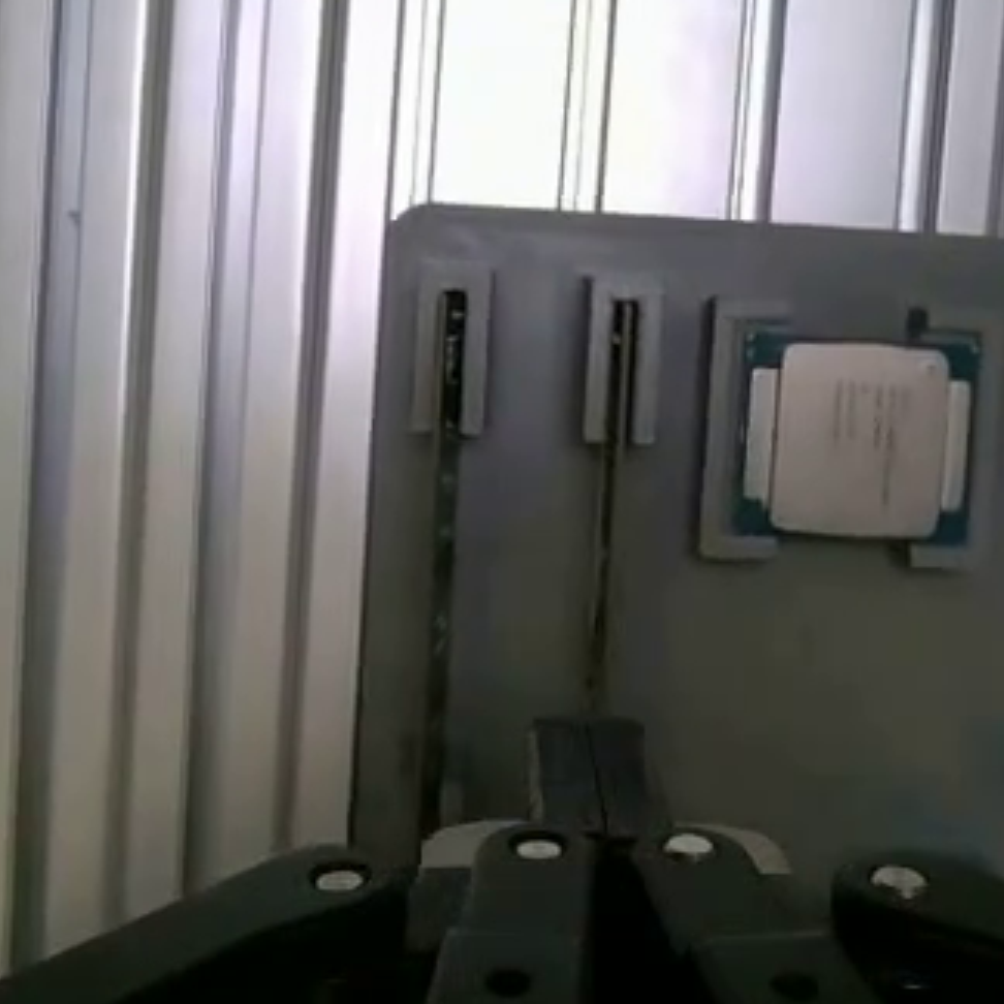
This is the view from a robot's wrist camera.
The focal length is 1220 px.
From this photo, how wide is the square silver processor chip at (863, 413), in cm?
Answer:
~3.9 cm
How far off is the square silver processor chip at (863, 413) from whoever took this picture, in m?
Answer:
~0.266 m
